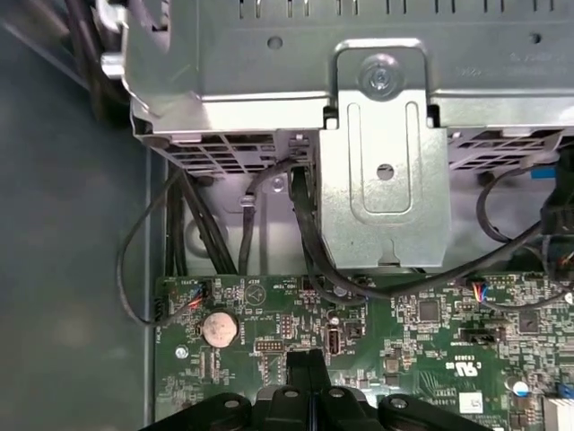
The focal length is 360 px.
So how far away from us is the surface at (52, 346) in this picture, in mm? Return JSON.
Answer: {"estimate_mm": 124}
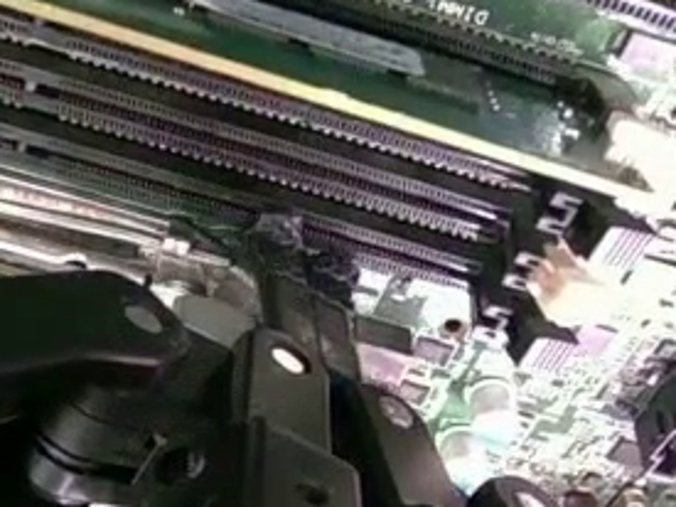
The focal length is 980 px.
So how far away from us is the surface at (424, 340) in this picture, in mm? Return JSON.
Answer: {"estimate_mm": 165}
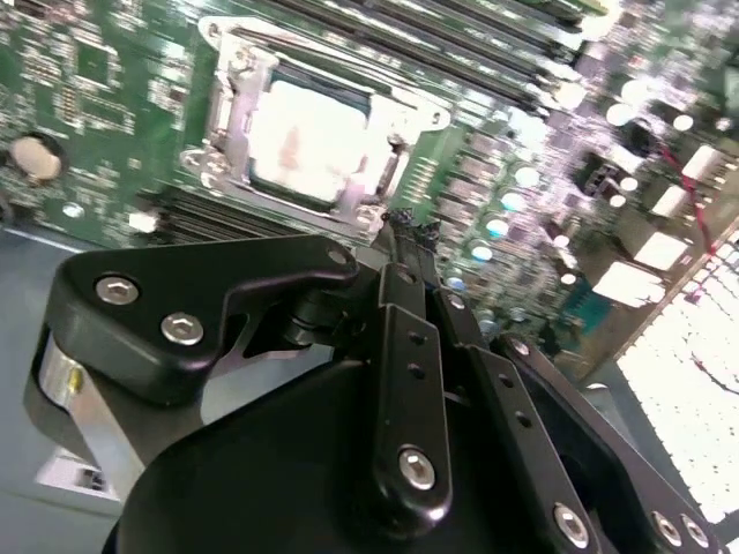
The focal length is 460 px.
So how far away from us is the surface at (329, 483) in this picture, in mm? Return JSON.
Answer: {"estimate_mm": 63}
